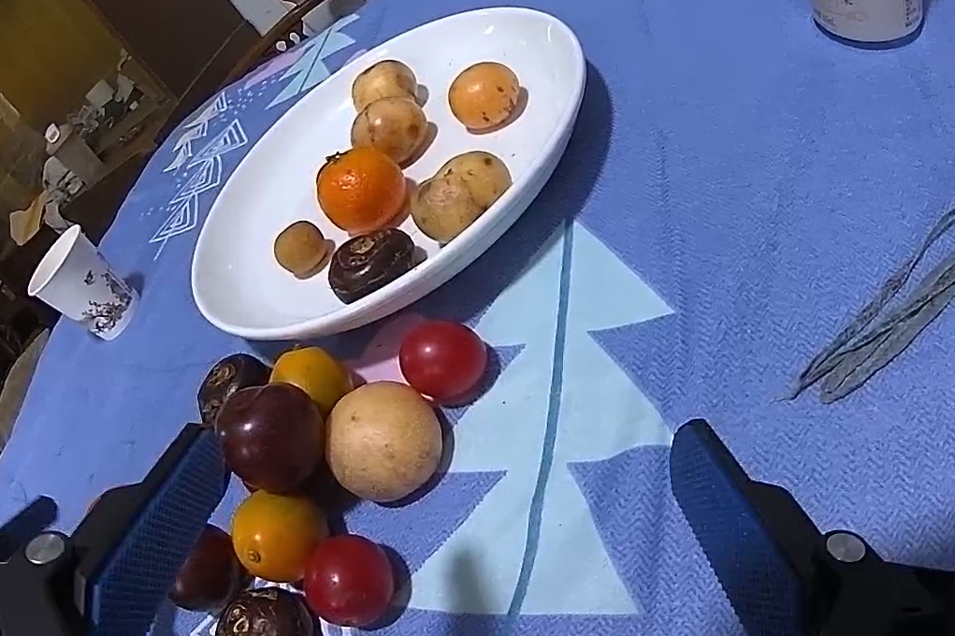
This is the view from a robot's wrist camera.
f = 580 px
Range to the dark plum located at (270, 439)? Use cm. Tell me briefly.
The camera is 18.4 cm from the dark plum located at (270, 439).

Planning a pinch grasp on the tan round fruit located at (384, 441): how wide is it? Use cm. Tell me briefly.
4.2 cm wide.

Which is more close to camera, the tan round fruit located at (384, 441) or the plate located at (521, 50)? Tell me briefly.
Looks like the tan round fruit.

